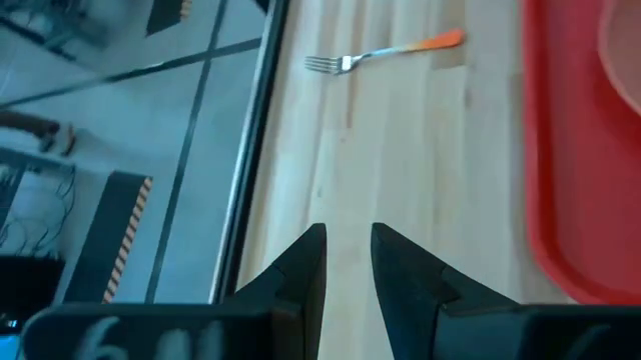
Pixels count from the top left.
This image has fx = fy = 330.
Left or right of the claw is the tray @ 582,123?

Right

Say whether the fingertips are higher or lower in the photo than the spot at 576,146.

Lower

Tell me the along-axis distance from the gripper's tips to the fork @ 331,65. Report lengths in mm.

Roughly 399 mm

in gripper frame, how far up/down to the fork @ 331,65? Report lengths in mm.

55 mm up

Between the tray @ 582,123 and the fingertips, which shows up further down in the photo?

The fingertips

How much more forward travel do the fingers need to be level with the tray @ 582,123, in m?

Roughly 0.208 m

